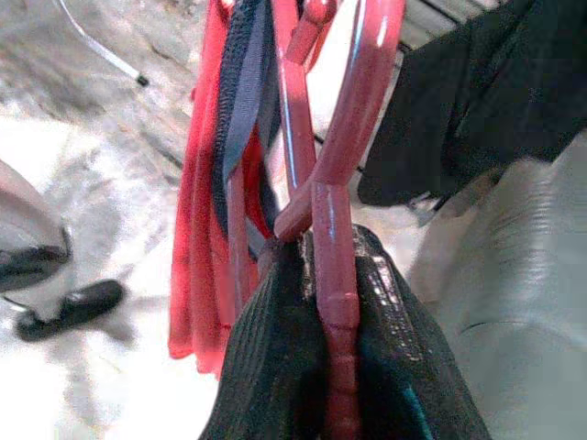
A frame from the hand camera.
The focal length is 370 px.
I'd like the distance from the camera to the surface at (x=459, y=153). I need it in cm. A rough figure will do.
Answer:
46 cm
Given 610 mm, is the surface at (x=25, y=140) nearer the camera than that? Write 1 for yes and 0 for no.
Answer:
0
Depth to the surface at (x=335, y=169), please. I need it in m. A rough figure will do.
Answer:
0.06 m
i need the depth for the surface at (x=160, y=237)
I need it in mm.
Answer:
824 mm
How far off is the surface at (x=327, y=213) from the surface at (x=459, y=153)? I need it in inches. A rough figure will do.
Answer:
18 in
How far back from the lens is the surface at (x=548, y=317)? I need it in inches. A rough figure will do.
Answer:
20 in
